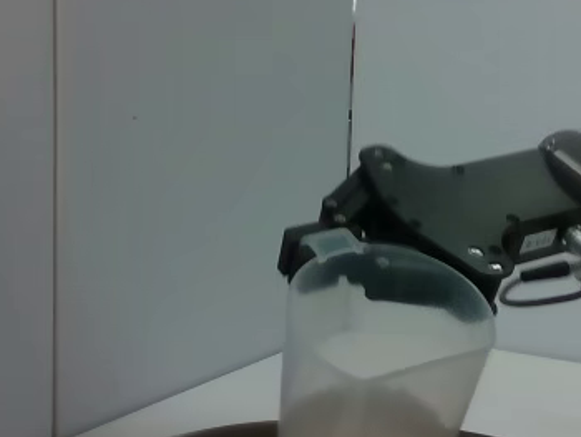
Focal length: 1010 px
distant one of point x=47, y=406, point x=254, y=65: point x=254, y=65
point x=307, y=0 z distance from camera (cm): 87
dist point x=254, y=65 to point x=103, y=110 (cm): 19
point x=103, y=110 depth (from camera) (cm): 65
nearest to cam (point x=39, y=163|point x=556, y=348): point x=39, y=163
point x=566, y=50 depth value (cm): 87
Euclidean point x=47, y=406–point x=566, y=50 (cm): 52
